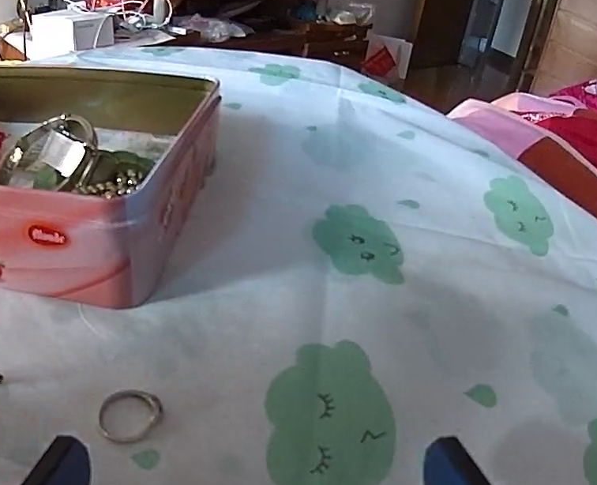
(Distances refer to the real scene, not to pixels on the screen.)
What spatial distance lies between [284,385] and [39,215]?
102 mm

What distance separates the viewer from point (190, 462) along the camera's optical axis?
0.13 m

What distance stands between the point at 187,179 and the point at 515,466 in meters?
0.18

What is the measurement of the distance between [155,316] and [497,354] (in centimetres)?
13.7

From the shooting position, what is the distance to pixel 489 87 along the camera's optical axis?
3544 millimetres

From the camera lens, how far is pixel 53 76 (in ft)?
0.87

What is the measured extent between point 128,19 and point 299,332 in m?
1.36

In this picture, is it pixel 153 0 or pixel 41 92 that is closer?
pixel 41 92

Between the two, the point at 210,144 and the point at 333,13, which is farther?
the point at 333,13

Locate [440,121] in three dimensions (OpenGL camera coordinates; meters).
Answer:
(0.117, 0.102, -0.380)

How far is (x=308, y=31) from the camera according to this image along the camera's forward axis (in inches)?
67.86

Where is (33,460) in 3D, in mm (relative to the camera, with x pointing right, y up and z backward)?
(-77, -62, -115)

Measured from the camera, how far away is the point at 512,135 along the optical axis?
0.54m

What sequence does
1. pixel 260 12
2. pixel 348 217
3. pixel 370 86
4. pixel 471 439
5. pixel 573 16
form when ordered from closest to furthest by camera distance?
1. pixel 471 439
2. pixel 348 217
3. pixel 370 86
4. pixel 260 12
5. pixel 573 16

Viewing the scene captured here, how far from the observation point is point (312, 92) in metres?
0.38

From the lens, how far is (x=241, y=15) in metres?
1.68

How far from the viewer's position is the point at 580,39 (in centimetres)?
236.7

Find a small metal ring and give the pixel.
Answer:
(109,417)
